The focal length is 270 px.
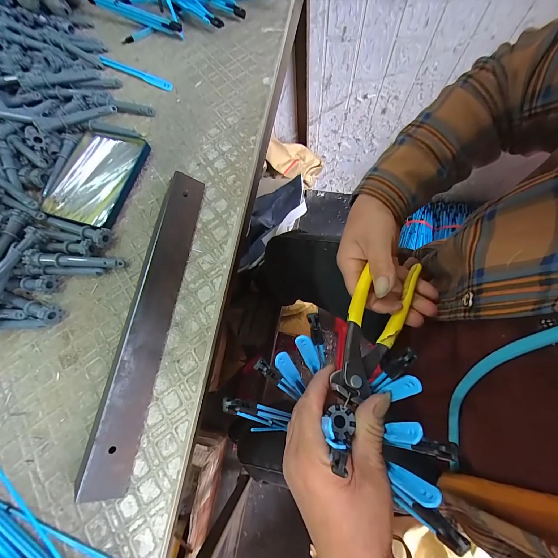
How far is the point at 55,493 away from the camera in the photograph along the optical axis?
0.783 feet

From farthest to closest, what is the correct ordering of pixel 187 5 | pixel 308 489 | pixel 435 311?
pixel 187 5
pixel 435 311
pixel 308 489

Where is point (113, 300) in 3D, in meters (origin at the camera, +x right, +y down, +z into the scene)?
(-0.180, 0.024, 0.290)

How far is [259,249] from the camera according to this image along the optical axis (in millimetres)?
815

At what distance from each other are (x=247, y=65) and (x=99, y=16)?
0.950ft

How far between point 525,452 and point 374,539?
0.110 m

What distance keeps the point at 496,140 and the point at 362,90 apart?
587 millimetres

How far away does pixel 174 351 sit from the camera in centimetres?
26.8

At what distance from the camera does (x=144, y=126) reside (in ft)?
1.182

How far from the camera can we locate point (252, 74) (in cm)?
36.9

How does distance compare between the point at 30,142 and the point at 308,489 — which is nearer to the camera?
the point at 308,489

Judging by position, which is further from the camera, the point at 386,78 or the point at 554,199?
the point at 386,78

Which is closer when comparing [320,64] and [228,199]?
[228,199]

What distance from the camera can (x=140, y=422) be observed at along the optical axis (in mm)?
248

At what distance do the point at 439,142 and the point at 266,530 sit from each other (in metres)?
1.117

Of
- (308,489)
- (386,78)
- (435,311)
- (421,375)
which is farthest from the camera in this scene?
(386,78)

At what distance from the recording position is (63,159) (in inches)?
13.46

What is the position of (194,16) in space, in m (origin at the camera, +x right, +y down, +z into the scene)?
(-0.127, -0.395, 0.400)

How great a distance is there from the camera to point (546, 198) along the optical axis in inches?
7.06

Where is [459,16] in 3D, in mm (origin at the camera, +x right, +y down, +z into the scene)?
(356, -518, 525)

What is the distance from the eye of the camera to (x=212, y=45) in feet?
1.290

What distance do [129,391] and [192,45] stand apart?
18.74 inches

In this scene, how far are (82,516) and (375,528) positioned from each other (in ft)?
0.804
